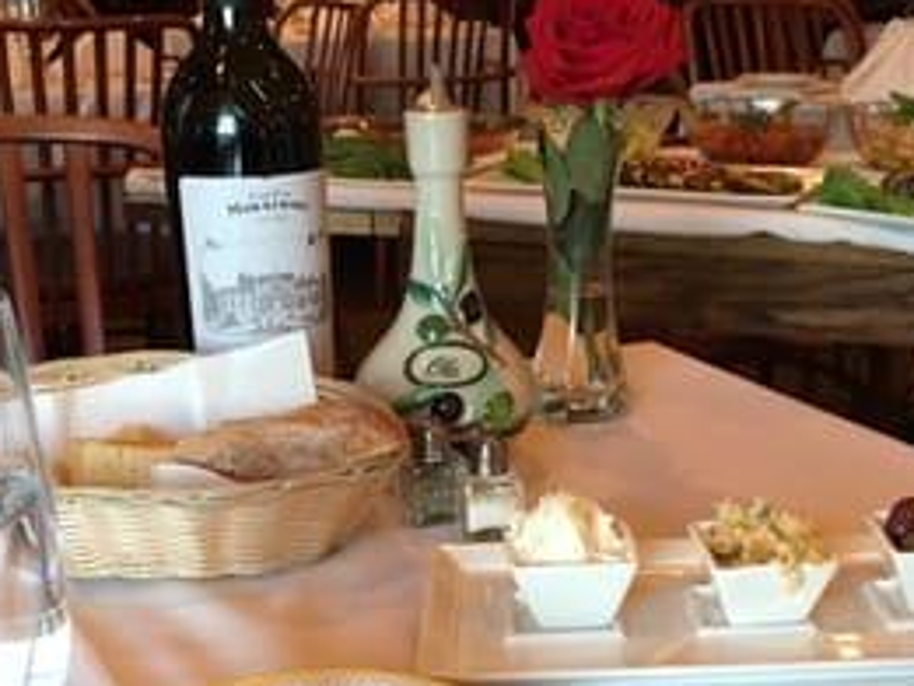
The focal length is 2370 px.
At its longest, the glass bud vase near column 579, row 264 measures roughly 6 inches.
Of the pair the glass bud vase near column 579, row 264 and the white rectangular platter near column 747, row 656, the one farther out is the glass bud vase.
